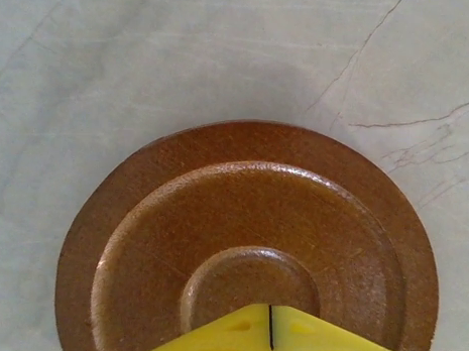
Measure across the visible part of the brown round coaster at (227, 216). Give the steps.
Real size ~ 10.5 cm
Edges: (58, 271), (424, 230)
Size in the image = sqrt((424 - 58)**2 + (271 - 230)**2) = 368 px
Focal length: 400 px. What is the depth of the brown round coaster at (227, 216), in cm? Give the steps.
Distance = focal length * real size / size in the image = 400 * 10.5 / 368 = 11.4 cm
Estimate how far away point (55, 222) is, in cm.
11.5
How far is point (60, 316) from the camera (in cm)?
11.3
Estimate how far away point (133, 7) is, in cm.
10.5
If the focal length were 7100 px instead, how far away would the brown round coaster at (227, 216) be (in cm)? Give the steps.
Distance = focal length * real size / size in the image = 7100 * 10.5 / 368 = 202.6 cm
